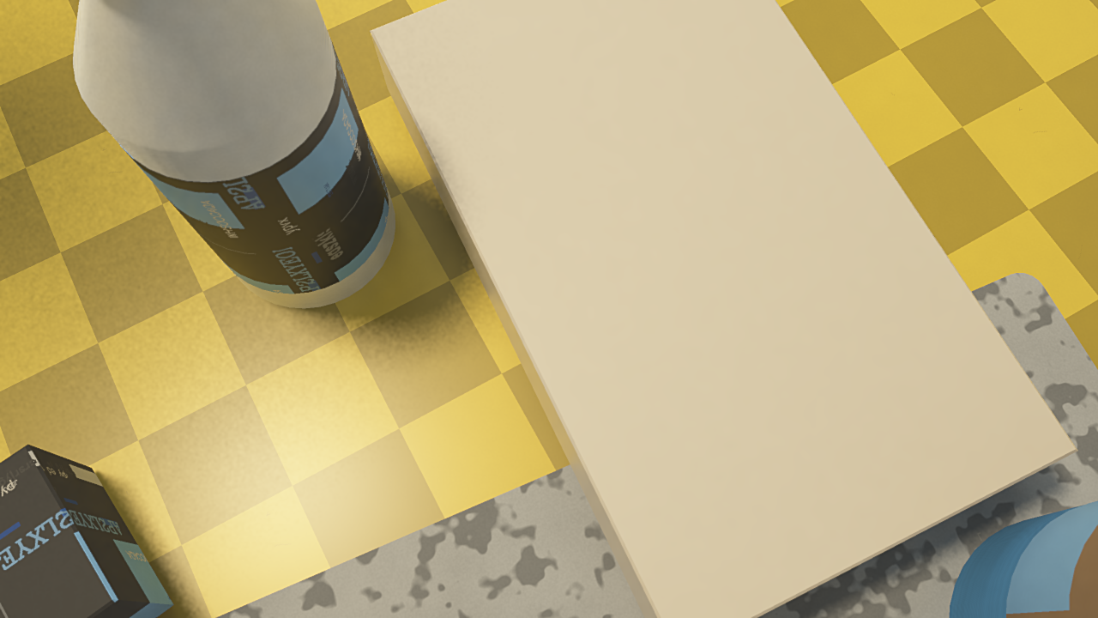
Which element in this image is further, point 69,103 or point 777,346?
point 69,103

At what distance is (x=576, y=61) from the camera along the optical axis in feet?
1.047

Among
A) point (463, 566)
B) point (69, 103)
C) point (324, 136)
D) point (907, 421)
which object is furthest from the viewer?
point (69, 103)

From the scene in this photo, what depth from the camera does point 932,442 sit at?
0.901ft

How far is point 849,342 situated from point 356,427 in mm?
163

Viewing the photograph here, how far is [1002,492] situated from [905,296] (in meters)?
0.076

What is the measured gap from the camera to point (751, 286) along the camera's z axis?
0.291 m

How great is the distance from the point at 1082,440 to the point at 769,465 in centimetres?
12.0

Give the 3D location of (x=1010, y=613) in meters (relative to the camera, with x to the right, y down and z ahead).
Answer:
(0.125, 0.082, 0.254)

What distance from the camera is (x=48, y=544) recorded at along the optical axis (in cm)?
26.4

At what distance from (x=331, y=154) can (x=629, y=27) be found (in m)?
0.121

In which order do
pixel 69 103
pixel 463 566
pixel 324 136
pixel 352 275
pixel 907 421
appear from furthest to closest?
pixel 69 103, pixel 352 275, pixel 463 566, pixel 907 421, pixel 324 136

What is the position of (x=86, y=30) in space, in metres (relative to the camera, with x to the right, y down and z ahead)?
(-0.106, -0.064, 0.214)

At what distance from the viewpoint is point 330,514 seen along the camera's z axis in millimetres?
309

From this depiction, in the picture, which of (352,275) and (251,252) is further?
(352,275)

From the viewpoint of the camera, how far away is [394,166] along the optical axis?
0.351 meters

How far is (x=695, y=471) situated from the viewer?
0.894ft

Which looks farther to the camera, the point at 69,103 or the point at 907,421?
the point at 69,103

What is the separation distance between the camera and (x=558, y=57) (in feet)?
1.048

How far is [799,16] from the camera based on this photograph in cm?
37.2

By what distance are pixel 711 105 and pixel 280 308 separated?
0.165 m

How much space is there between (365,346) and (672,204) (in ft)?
0.383

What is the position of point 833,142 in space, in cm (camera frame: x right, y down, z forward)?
(9.3, -5.4, 30.8)
